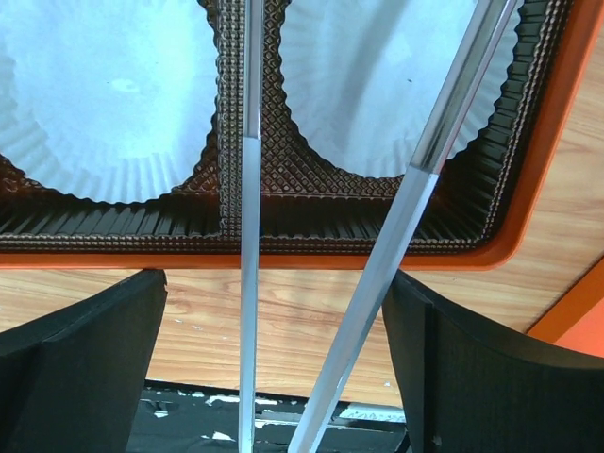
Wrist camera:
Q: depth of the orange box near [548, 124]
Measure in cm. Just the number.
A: 14
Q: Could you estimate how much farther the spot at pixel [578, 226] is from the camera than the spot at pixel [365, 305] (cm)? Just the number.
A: 10
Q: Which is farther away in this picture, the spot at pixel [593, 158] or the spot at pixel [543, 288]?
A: spot at pixel [543, 288]
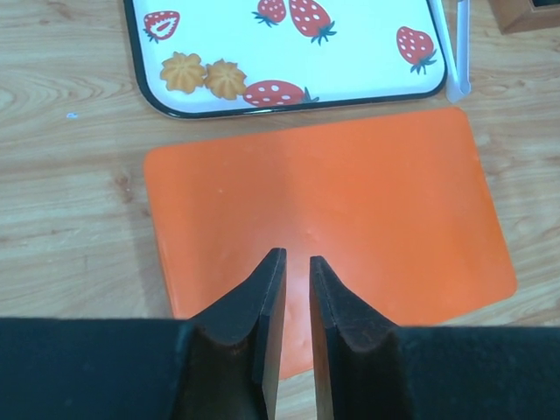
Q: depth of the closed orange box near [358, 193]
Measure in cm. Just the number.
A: 33
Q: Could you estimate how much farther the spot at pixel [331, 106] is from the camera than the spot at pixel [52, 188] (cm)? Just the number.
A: 8
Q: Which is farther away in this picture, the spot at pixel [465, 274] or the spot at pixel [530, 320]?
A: spot at pixel [530, 320]
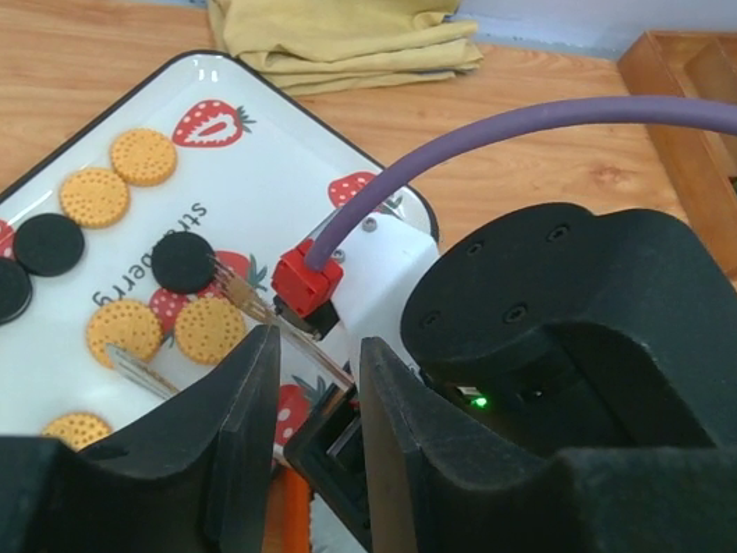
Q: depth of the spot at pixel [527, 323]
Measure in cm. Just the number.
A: 13
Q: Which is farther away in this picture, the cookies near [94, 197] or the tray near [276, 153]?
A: tray
